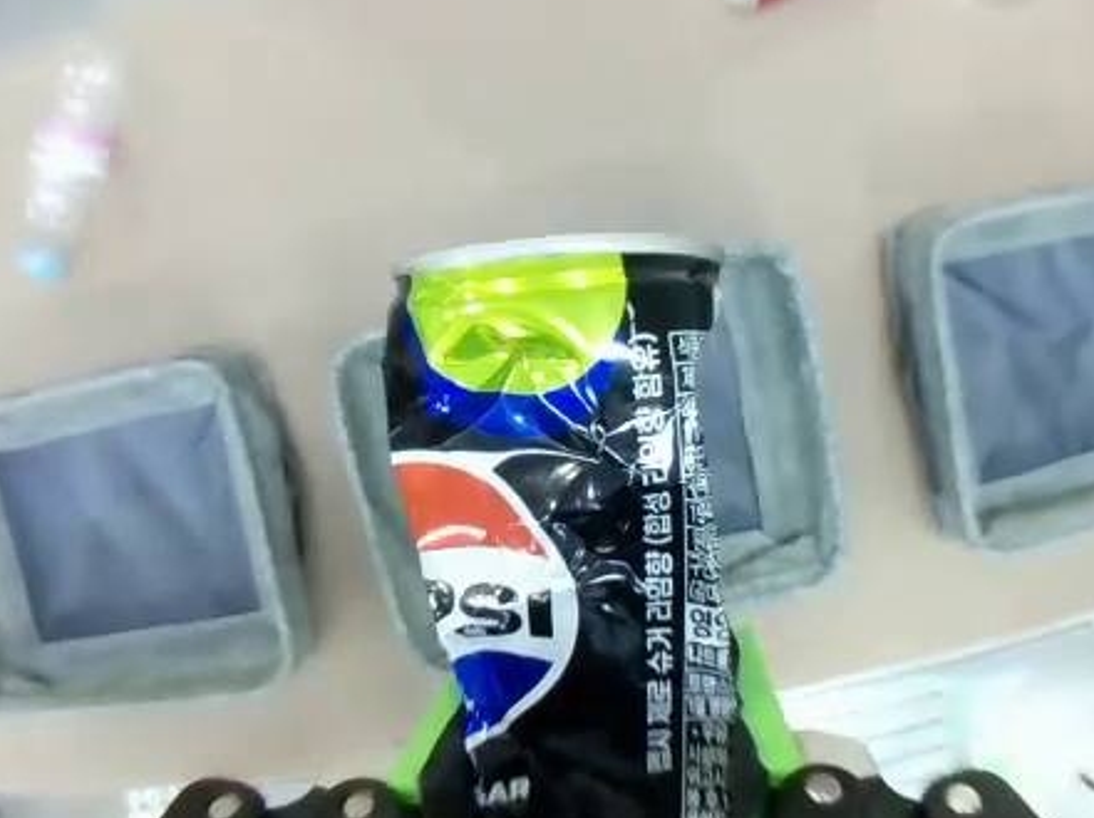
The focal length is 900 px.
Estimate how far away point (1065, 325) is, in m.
0.577
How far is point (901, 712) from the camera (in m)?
0.794
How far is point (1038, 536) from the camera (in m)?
0.536
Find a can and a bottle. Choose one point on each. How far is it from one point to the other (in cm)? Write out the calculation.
Can: pixel (542, 360), depth ≈ 11.5 cm
Bottle: pixel (75, 145), depth ≈ 53.0 cm
Gap in the image plane ≈ 38.2 cm
Depth gap = 53.0 − 11.5 = 41.5 cm
Straight-line distance = √(gap in the image plane² + depth gap²) = √(38.2² + 41.5²) = 56.4 cm
